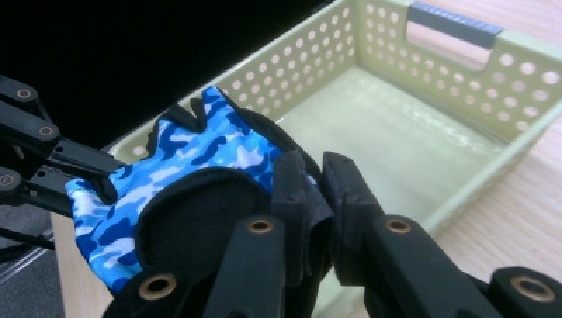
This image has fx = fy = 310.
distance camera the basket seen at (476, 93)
10 inches.
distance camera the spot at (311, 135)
12 inches.
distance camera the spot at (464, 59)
12 inches.
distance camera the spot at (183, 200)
4 inches.
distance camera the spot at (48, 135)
6 inches.
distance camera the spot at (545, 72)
8 inches.
